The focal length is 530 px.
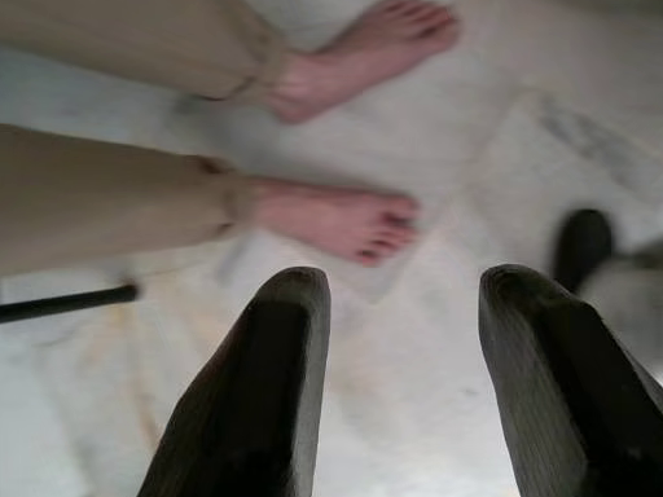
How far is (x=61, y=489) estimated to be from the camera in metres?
0.864

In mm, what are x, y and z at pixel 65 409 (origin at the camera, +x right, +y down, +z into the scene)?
(-417, 254, 848)

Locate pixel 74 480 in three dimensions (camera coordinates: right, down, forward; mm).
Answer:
(-407, 370, 856)

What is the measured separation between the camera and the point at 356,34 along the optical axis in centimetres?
59.8

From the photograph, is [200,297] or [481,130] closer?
[481,130]

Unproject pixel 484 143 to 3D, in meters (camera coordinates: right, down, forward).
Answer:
(0.183, -0.126, 0.606)

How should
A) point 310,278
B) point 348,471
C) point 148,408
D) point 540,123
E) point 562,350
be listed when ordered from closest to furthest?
1. point 562,350
2. point 310,278
3. point 540,123
4. point 348,471
5. point 148,408

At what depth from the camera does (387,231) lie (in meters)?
0.620

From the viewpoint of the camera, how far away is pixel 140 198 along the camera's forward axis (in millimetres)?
426

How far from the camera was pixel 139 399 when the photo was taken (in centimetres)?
80.1

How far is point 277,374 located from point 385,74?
1.915ft

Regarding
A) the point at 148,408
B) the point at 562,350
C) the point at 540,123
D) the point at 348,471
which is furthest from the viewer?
the point at 148,408

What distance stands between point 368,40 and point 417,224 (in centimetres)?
22.2

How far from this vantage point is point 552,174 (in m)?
0.588

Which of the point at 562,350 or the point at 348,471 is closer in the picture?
the point at 562,350

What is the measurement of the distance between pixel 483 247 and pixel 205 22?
388 millimetres

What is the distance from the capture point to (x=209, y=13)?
424mm

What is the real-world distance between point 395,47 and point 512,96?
0.484ft

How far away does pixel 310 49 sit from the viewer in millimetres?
660

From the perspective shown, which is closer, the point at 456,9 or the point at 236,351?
the point at 236,351

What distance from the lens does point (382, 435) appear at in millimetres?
669

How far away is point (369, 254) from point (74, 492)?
0.634 meters

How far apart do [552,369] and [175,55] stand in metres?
0.416
